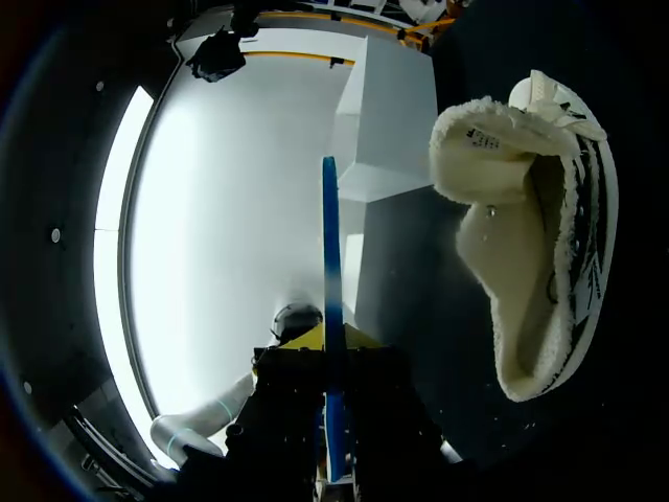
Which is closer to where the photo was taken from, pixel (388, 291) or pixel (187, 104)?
pixel (388, 291)
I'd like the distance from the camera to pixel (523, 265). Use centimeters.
11.2 cm
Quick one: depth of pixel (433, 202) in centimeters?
33.1 cm
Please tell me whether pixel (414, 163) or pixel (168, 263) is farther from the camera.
pixel (168, 263)
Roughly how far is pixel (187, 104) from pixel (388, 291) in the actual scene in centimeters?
211.1 cm
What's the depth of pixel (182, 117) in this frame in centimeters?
130.3 cm
